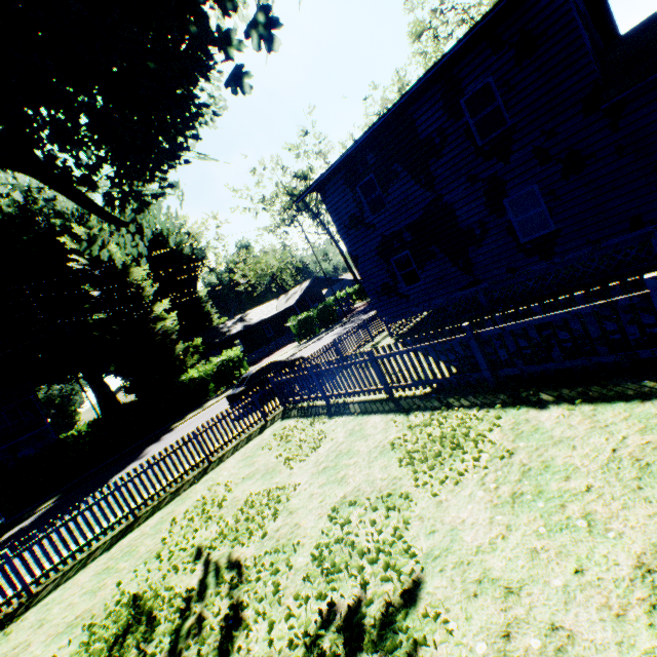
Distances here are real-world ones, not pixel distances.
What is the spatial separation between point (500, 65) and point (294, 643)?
13.9 metres

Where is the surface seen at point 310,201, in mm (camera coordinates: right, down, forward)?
(-3095, -21842, 56594)

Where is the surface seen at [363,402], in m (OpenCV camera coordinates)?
(1.06, 2.22, 9.81)

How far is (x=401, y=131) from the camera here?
12281mm

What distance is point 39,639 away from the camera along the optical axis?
20.3ft

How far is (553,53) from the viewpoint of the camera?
29.1ft

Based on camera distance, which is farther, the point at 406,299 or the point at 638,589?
the point at 406,299

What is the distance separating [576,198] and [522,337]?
642 centimetres

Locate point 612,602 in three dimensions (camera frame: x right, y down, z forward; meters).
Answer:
(2.36, 2.27, 2.73)

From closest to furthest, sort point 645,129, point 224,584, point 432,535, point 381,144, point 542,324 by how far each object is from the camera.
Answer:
1. point 432,535
2. point 224,584
3. point 542,324
4. point 645,129
5. point 381,144

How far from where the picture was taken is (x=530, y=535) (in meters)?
3.59

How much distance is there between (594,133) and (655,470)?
373 inches

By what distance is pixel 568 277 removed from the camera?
423 inches

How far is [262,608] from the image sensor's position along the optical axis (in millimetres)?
4383

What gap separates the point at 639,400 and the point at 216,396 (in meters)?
26.3

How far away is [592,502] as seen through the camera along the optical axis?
142 inches

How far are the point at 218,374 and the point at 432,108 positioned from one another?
80.9 feet

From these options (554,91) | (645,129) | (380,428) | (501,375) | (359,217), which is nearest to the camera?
(501,375)

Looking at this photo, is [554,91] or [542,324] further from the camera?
[554,91]

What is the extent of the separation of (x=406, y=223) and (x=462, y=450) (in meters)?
10.4

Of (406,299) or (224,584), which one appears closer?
(224,584)

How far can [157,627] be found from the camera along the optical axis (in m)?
4.93

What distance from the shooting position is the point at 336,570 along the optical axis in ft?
14.2
